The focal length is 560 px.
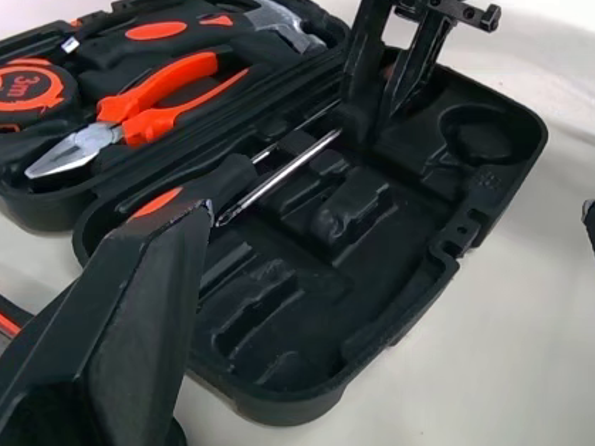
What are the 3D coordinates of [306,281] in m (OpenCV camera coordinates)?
(0.004, 0.025, 0.238)

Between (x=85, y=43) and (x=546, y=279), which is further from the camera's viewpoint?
(x=85, y=43)

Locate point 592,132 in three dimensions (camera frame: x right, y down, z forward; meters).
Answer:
(0.195, -0.059, 0.350)

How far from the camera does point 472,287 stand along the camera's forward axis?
10.02 inches

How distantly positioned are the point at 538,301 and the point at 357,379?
9.5 cm

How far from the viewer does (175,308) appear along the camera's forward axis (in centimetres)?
8.6

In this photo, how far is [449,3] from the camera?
0.26m

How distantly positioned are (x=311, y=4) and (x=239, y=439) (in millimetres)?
299

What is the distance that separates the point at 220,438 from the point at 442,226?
0.14 meters

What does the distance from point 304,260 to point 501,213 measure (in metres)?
0.10

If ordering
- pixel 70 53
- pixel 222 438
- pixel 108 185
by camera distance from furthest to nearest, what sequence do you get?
1. pixel 70 53
2. pixel 108 185
3. pixel 222 438

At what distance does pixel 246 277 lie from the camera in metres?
0.23

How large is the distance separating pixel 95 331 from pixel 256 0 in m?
0.38

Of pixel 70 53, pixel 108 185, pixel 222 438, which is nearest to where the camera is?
pixel 222 438

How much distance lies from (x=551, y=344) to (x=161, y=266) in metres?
0.20

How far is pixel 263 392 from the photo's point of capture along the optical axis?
196 millimetres

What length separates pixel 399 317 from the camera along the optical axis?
0.22 metres

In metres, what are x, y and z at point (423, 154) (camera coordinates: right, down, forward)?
(0.067, -0.036, 0.290)

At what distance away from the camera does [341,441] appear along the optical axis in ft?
0.67

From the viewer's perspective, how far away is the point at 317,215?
0.26 metres

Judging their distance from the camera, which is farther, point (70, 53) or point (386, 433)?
point (70, 53)

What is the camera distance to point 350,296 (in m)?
0.23

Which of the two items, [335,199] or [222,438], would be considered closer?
[222,438]
